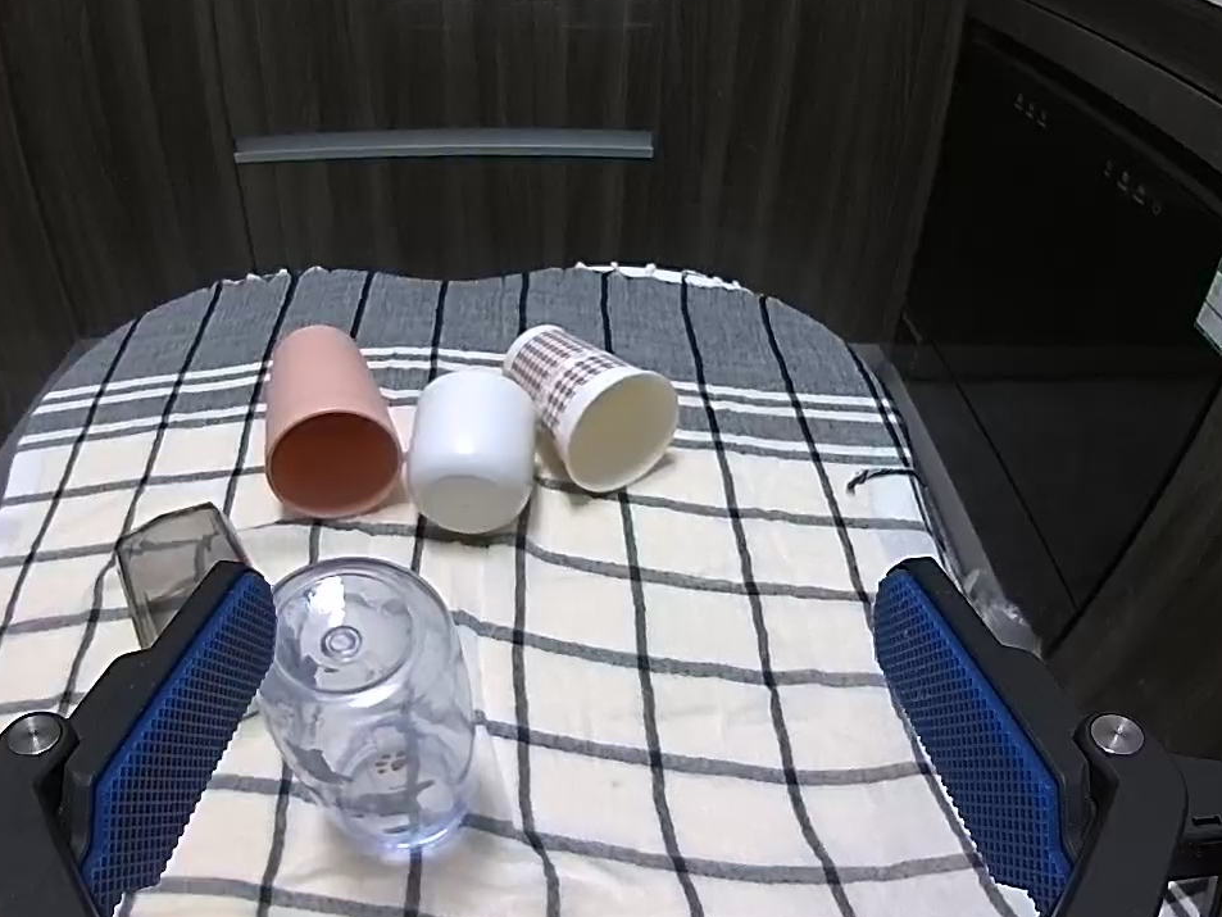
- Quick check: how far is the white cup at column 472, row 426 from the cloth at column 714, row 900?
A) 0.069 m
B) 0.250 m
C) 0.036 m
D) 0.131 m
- B
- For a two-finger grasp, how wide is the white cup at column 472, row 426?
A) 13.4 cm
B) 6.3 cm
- B
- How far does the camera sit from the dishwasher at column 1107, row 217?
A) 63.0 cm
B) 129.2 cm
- A
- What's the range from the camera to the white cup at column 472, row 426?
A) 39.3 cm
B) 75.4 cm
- A
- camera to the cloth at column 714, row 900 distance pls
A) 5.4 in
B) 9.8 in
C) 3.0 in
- B
